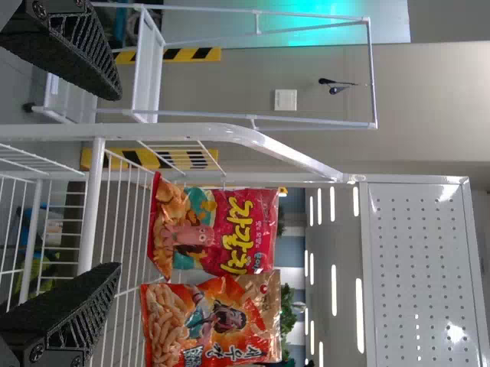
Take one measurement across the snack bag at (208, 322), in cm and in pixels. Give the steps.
True size: about 20.7 cm
Opposite edges: (143, 328), (280, 316)
Size in the image = sqrt((280 - 143)^2 + (328 - 316)^2) = 138 px
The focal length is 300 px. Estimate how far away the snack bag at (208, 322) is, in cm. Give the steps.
Depth = focal length * true size / size in the image = 300 * 20.7 / 138 = 45.0 cm
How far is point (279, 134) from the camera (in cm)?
161.1
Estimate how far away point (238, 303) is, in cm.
45.0
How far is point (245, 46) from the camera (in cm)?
175.3
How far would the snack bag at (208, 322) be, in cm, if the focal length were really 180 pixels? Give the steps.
Depth = focal length * true size / size in the image = 180 * 20.7 / 138 = 27.0 cm
